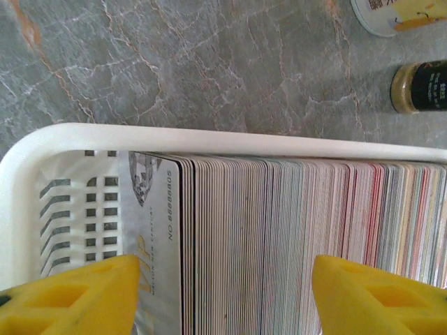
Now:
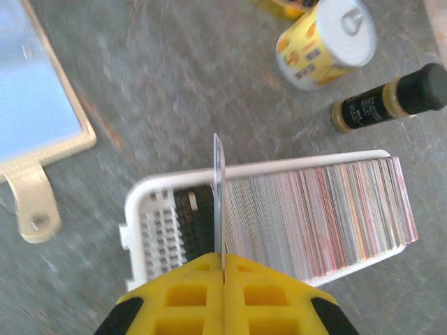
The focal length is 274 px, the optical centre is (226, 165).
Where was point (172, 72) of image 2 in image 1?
out of view
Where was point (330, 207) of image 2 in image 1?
[376, 231]
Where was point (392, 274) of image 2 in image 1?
hidden
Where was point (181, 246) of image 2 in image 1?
[126, 237]
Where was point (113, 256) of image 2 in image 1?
out of view
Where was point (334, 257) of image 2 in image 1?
hidden
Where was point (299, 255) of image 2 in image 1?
[312, 300]
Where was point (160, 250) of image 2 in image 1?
[87, 240]
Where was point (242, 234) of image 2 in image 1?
[229, 262]
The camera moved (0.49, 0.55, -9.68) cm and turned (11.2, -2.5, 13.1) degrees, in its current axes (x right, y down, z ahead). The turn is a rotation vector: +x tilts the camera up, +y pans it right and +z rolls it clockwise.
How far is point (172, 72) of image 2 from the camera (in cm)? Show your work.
Same point in image 1: out of view, so can't triangulate
Depth by eye ≈ 24.3 cm
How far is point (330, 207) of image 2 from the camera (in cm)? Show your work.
Same point in image 1: (376, 231)
Lens distortion: small
Without the rotation = (376, 231) rotated by (-11.2, 2.5, -13.1) degrees = (420, 252)
Disparity in x = 420 - 330 = 90 px
Pixels from centre = 420 - 226 = 194 px
Depth = (focal length * move right - pixels from centre * move ahead) / disparity = (274 * 0.49 - 194 * (-9.68)) / 90 = (134.26 - (-1877.92)) / 90 = 2012.18 / 90 = 22.4 cm
